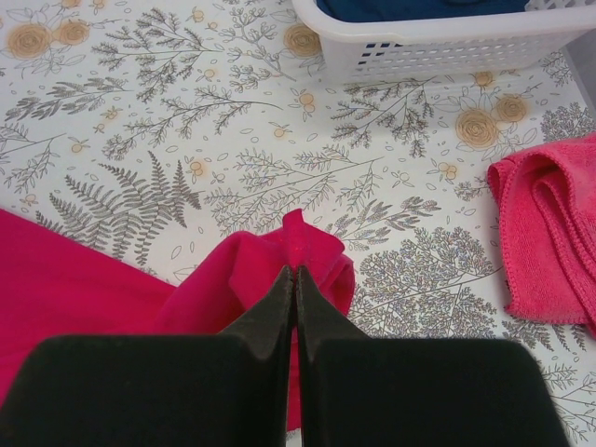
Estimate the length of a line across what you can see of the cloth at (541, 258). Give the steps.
Physical size ≈ 13.0 cm
Edges: (541, 145), (541, 320)
Size in the image = 320 - 145 = 175 px
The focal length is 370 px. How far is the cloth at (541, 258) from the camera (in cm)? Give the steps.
Distance from the camera = focal length * physical size / size in the image = 370 * 13.0 / 175 = 27.5 cm
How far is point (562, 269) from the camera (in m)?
0.279
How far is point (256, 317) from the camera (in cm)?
9.1
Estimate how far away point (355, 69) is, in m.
0.300
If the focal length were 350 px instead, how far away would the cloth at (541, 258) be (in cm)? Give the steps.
Distance from the camera = focal length * physical size / size in the image = 350 * 13.0 / 175 = 26.0 cm
